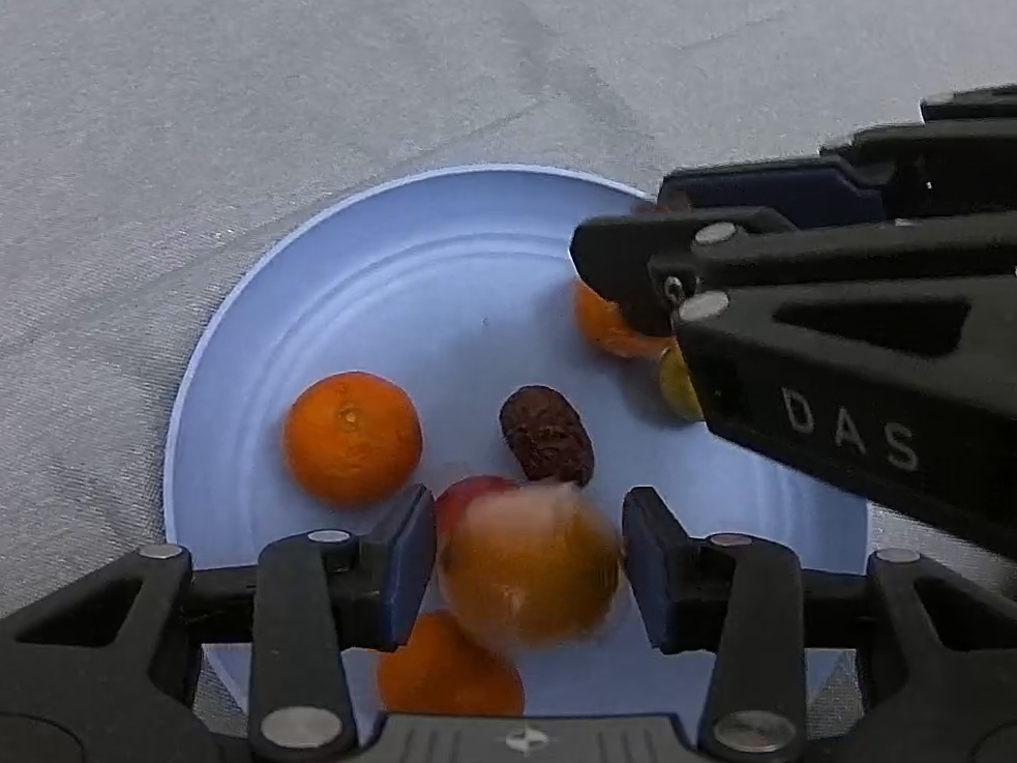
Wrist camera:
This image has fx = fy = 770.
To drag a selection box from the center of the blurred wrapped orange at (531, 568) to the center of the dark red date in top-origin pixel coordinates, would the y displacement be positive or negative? negative
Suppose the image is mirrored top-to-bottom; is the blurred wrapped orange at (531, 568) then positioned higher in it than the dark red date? yes
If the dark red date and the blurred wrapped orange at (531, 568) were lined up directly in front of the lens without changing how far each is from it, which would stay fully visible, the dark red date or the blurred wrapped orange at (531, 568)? the blurred wrapped orange
